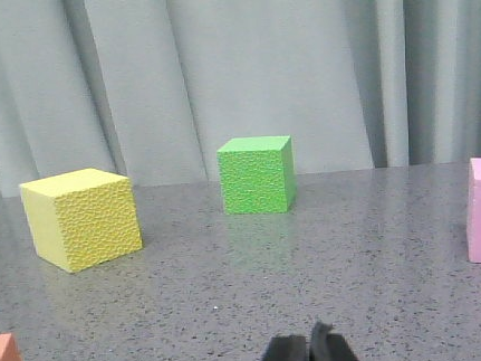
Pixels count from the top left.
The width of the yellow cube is 8.2cm.
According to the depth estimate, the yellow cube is 40.2cm from the camera.
